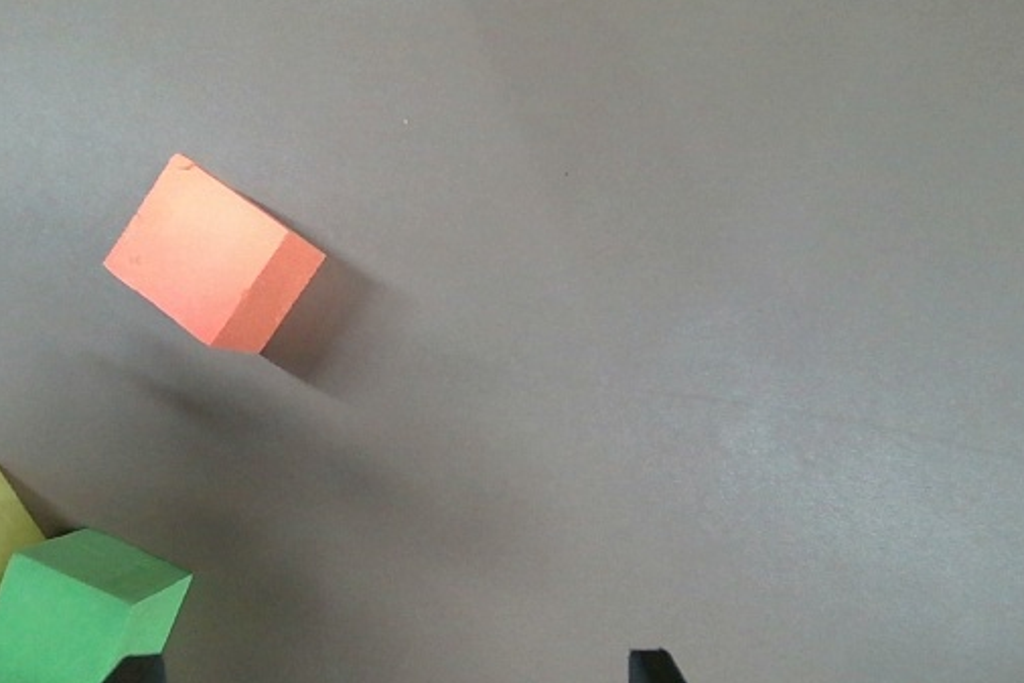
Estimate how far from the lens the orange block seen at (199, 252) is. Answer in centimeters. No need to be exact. Roughly 33 centimeters.
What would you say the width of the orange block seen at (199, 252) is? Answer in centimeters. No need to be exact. 8 centimeters wide.
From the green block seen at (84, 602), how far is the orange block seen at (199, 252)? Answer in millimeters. approx 156 millimeters
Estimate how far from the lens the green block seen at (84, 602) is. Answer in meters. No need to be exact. 0.33 meters or so.
